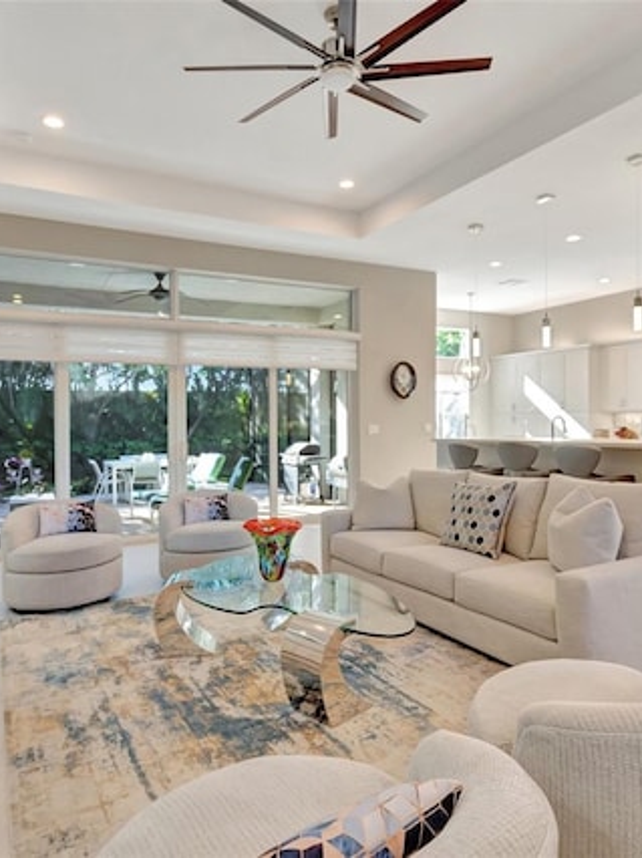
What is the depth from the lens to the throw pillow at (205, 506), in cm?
471.1
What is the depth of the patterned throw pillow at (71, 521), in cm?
425.0
